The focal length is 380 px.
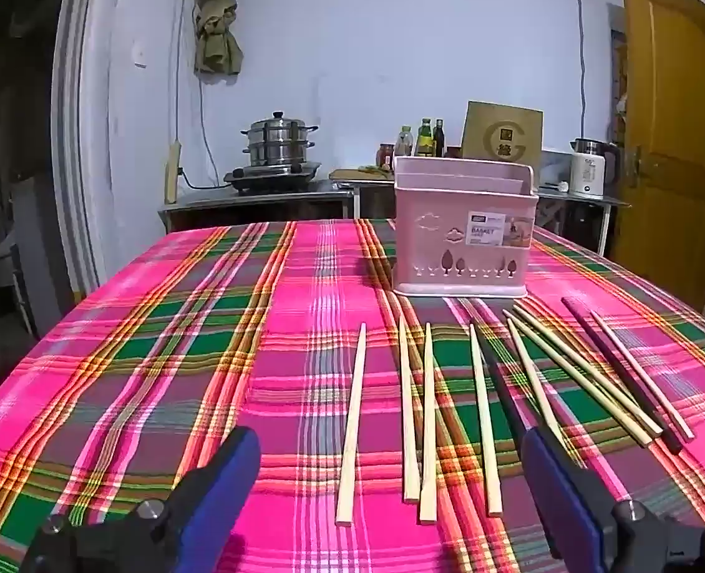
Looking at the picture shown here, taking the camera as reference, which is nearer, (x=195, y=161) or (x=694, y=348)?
(x=694, y=348)

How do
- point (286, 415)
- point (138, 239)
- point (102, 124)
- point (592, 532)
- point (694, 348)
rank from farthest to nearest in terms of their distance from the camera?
point (138, 239) > point (102, 124) > point (694, 348) > point (286, 415) > point (592, 532)

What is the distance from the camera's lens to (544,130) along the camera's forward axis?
5.261 feet

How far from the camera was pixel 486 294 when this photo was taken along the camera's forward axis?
38.4 centimetres

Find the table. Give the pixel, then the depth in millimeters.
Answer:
(158, 372), 268 millimeters

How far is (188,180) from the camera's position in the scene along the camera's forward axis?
1.499 metres

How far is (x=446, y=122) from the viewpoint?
1.634 metres

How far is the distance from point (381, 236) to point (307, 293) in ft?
0.861

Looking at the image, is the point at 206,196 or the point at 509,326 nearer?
the point at 509,326

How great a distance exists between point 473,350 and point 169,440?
0.738 ft

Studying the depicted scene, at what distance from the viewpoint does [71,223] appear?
1025 mm

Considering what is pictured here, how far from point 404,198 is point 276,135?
1.197 m

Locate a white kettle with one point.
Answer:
[591, 168]

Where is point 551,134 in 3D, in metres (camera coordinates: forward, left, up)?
(1.605, -0.950, 0.777)

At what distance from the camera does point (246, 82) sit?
1.602m

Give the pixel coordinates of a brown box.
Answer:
(499, 130)

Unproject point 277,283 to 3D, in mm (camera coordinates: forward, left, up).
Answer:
(436, 85, 5)

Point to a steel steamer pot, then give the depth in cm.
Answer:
[276,142], 139.9 cm

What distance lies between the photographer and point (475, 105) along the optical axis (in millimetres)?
1219

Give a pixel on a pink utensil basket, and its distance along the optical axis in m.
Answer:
[461, 228], 0.367 m

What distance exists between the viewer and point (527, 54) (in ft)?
4.845

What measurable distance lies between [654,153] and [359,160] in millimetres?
1368
